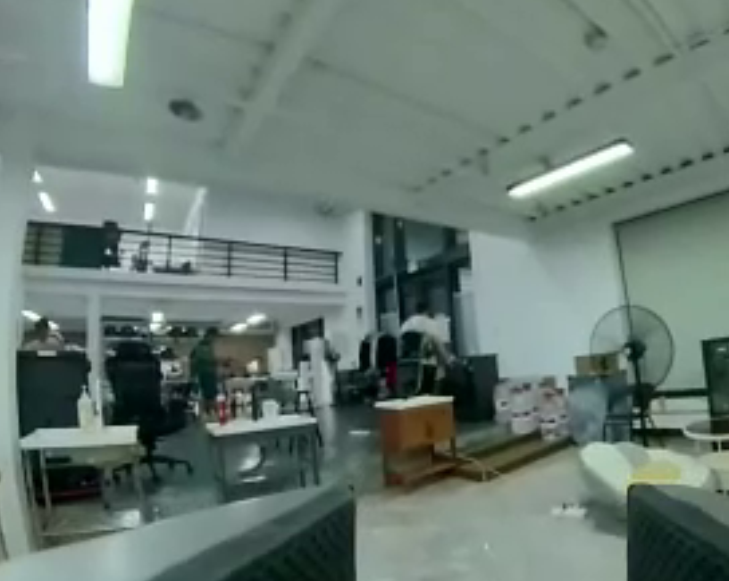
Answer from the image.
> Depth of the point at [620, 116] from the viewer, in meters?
2.545 m.
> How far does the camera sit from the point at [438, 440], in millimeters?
3524 mm.
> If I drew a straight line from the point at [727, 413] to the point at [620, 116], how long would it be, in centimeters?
277.4 cm.
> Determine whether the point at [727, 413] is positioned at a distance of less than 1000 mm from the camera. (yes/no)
No.
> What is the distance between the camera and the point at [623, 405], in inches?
137.7 in.
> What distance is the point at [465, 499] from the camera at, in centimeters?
289.4 cm.
